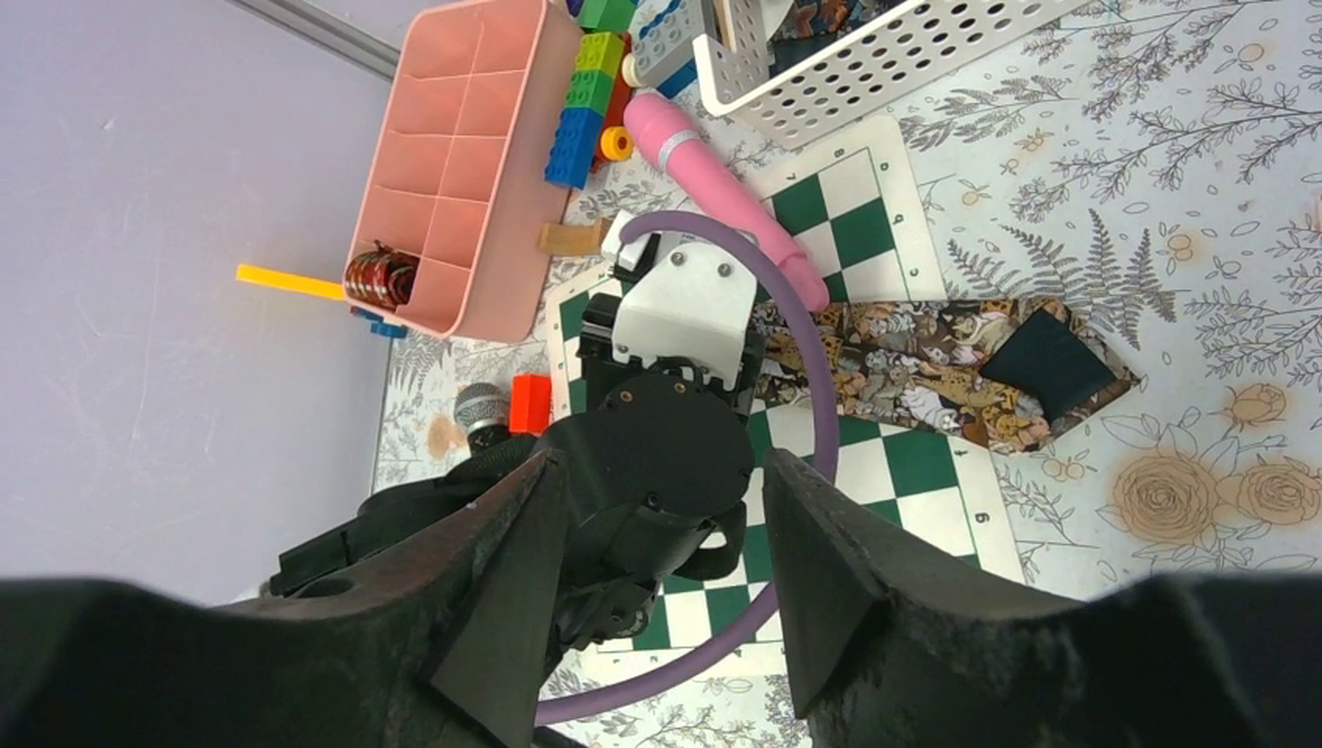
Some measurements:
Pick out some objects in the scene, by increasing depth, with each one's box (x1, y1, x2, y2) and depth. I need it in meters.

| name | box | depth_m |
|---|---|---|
| white plastic basket | [694, 0, 1088, 148] | 0.377 |
| patterned fabric pouch | [753, 299, 1135, 453] | 0.388 |
| green white checkered board | [546, 117, 1023, 683] | 0.439 |
| green toy block | [575, 33, 624, 78] | 0.550 |
| green toy block | [564, 70, 614, 117] | 0.551 |
| blue toy block | [544, 108, 605, 189] | 0.552 |
| red toy block | [591, 34, 633, 173] | 0.572 |
| wooden block | [539, 218, 611, 257] | 0.594 |
| pink plastic organizer box | [349, 0, 581, 343] | 0.638 |
| yellow plastic stick | [235, 263, 345, 301] | 0.695 |

